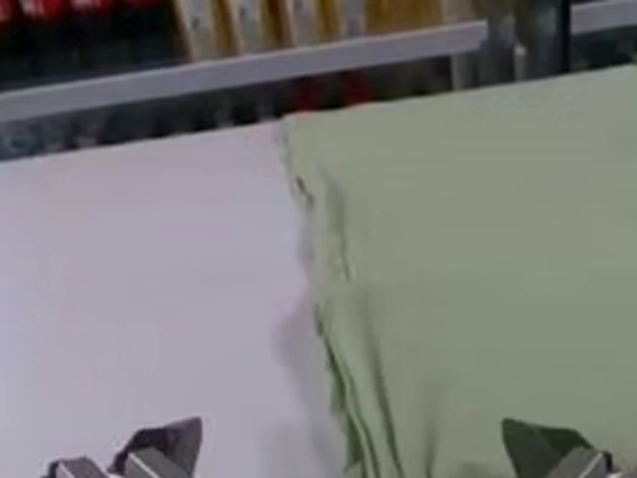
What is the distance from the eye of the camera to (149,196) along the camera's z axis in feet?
1.532

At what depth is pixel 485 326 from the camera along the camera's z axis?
0.994 feet

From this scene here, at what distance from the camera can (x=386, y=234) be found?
0.378 m

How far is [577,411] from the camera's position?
0.253 m

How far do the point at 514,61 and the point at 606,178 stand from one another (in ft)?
2.090

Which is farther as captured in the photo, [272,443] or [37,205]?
[37,205]

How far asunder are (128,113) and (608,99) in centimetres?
96.9

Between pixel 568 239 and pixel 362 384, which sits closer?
pixel 362 384

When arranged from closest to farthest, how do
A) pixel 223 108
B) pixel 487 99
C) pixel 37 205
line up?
1. pixel 37 205
2. pixel 487 99
3. pixel 223 108

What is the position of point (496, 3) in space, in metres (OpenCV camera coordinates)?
(0.244, -0.321, 1.019)

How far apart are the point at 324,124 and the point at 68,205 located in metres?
0.181

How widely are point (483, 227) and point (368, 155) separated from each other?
0.379 feet

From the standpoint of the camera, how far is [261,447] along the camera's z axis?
259mm

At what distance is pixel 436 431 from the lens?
253 mm

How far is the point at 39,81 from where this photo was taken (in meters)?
1.043

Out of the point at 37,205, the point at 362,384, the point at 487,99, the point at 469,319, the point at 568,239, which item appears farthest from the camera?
the point at 487,99

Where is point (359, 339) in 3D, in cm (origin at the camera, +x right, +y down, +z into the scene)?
(1.7, 4.1, 29.9)

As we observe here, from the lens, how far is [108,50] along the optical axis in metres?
1.049

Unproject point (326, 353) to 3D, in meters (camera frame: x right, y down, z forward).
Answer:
(0.003, 0.046, 0.299)

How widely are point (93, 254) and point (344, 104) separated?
88.8 cm

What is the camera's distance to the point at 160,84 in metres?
1.044

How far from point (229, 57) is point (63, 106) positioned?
0.805 feet
